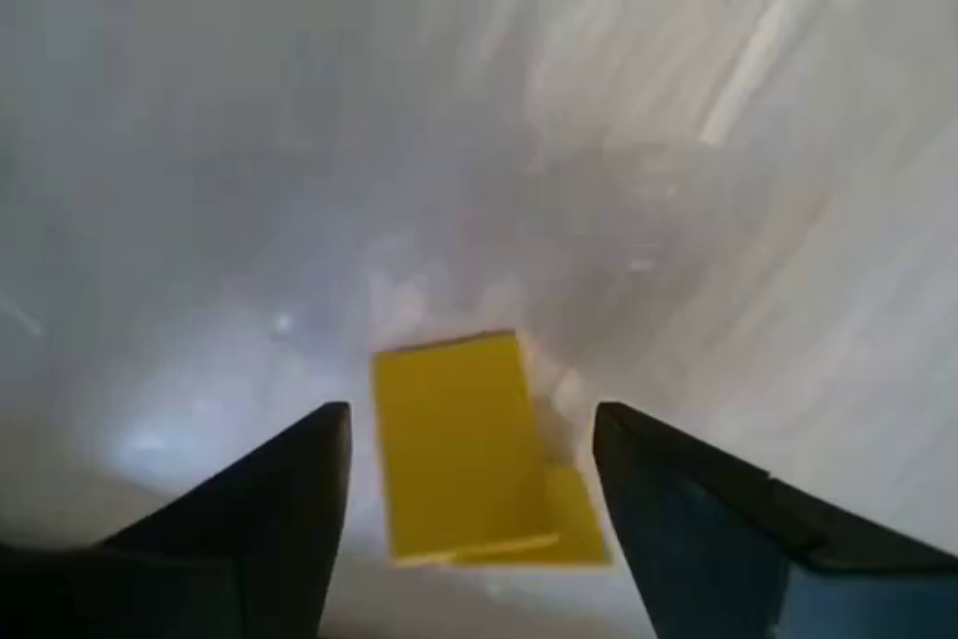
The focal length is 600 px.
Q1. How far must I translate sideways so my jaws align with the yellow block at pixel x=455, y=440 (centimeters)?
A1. 0.5 centimeters left.

